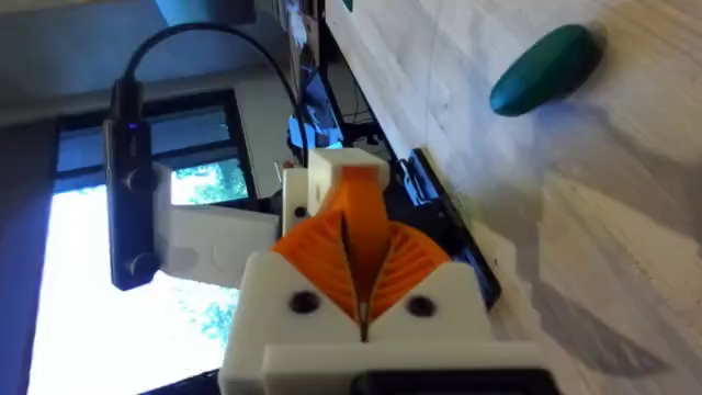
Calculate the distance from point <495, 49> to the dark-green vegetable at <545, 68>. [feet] 0.3
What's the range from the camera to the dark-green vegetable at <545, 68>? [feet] 0.8
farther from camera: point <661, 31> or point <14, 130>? point <14, 130>
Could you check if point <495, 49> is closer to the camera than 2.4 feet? Yes.
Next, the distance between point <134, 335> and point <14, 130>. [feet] 7.1
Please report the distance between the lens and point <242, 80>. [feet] 14.3
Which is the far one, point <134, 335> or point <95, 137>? point <95, 137>
